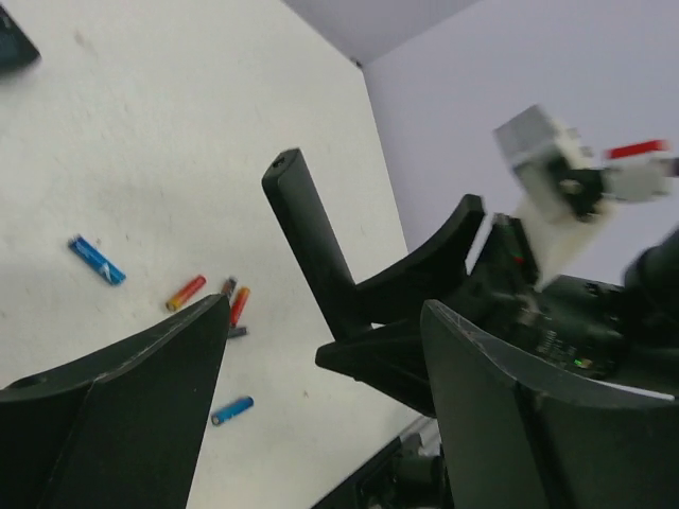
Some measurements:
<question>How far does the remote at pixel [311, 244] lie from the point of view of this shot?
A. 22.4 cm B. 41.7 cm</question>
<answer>A</answer>
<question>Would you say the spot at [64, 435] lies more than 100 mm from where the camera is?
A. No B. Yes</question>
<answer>A</answer>
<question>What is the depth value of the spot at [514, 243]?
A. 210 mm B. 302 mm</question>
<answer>A</answer>
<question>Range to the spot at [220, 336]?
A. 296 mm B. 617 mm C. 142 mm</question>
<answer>C</answer>
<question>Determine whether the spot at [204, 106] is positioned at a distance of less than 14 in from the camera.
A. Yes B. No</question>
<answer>B</answer>
